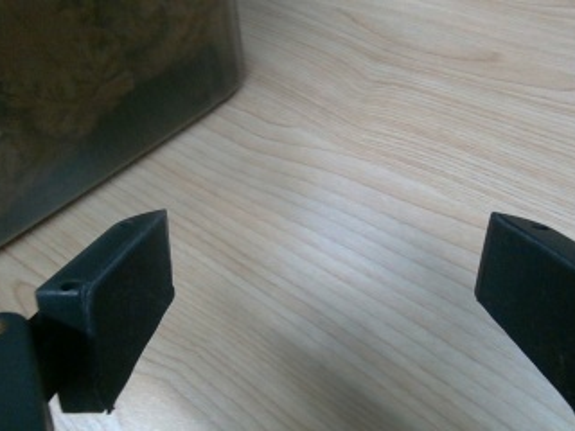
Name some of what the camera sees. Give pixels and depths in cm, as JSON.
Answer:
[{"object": "box", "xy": [67, 108], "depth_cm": 15.5}]

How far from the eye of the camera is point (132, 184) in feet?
0.605

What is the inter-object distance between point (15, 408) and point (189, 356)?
0.312ft

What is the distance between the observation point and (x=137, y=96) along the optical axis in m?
0.173

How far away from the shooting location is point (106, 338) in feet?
0.227

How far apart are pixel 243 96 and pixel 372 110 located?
0.225ft

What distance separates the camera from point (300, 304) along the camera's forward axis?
0.145 m

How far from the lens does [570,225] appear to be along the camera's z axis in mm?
150

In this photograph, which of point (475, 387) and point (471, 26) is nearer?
point (475, 387)

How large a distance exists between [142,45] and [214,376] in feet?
0.441

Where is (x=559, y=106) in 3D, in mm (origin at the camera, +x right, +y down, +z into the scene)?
(126, -50, 180)

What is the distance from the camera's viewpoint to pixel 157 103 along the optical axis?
181 millimetres

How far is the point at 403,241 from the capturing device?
0.154 metres

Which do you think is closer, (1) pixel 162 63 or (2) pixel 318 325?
(2) pixel 318 325

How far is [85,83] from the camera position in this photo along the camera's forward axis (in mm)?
154

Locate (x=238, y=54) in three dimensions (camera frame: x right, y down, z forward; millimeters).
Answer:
(-25, -83, 200)

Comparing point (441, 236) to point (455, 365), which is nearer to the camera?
point (455, 365)

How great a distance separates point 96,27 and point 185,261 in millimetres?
96
